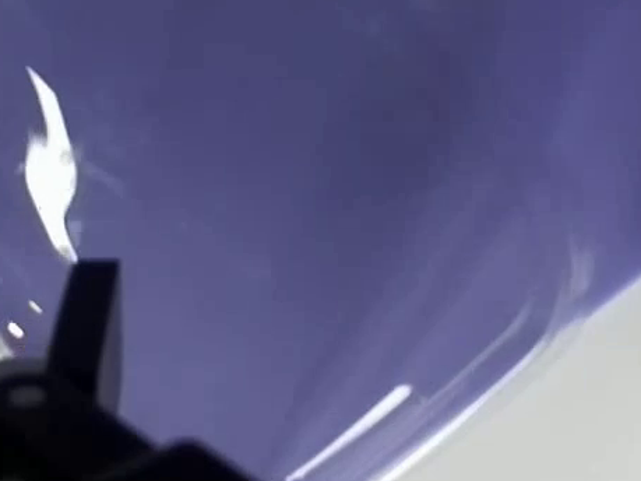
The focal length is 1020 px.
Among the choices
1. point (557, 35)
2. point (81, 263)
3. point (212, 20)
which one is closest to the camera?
point (81, 263)

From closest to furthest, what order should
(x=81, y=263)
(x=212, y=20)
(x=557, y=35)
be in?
(x=81, y=263) < (x=557, y=35) < (x=212, y=20)

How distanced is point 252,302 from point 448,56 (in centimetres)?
6.8

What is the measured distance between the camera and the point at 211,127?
222 millimetres

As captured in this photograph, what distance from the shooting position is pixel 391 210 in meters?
0.212

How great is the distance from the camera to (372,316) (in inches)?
8.58

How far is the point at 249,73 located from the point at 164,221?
1.55 inches

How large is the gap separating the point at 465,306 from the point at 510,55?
51mm

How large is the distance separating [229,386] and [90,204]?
0.053 metres

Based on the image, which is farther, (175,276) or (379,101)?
(175,276)

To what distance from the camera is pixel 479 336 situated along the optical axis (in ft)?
0.695

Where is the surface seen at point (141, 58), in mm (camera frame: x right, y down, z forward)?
(-40, -41, 224)

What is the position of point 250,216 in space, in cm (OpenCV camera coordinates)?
(-1.5, -0.5, 22.2)

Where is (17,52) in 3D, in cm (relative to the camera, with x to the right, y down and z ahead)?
(-7.1, -4.4, 23.4)

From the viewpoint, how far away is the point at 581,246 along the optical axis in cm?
20.3

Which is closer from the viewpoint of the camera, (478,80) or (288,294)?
(478,80)

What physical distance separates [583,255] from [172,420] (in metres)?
0.099

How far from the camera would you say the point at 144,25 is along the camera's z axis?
0.222 m

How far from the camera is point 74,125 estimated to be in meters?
0.232

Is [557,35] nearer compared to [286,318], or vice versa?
[557,35]

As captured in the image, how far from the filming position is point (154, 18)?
221 millimetres

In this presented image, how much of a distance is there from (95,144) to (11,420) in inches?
5.14

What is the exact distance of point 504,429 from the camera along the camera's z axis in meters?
0.214
